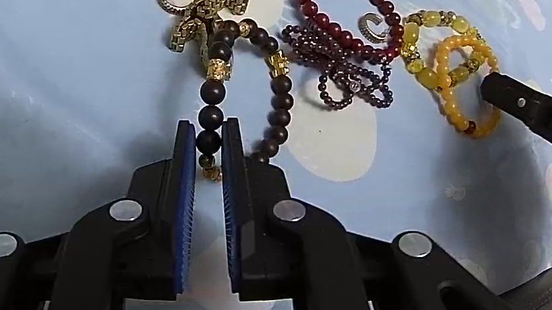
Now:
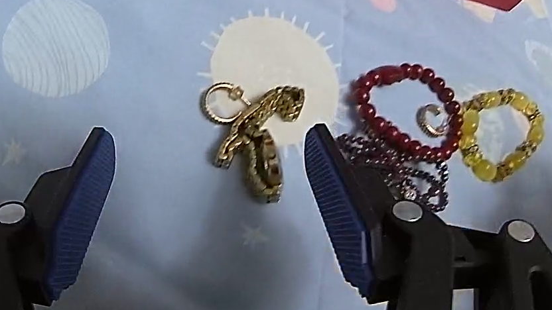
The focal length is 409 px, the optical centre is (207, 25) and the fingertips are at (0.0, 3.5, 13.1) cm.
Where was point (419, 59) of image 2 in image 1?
out of view
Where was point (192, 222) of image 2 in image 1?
[147, 94]
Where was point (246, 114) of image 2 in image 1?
[197, 2]
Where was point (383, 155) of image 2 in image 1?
[326, 45]
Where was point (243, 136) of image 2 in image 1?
[195, 18]
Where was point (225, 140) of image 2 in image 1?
[178, 23]
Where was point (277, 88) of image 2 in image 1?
out of view
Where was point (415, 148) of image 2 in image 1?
[357, 45]
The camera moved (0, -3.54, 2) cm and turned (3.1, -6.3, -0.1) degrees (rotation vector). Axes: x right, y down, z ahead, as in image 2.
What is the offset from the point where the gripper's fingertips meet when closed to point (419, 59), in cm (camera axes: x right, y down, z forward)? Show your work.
Same point in image 1: out of view, so can't triangulate
Depth ≈ 19.9 cm
Right of the camera ≈ 11.4 cm
Down from the camera ≈ 1.8 cm
Offset = (right, down, depth) - fingertips = (11.4, 1.8, 19.9) - (0.0, 3.5, 13.1) = (11.4, -1.7, 6.8) cm
Between the fingers? no
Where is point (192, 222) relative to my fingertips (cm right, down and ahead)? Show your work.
Same point in image 1: (147, 94)
Lens distortion: too large to triangulate
Depth ≈ 13.6 cm
Right of the camera ≈ -0.6 cm
Down from the camera ≈ 7.1 cm
Offset = (right, down, depth) - fingertips = (-0.6, 7.1, 13.6) - (0.0, 3.5, 13.1) = (-0.6, 3.6, 0.5) cm
Between the fingers? no
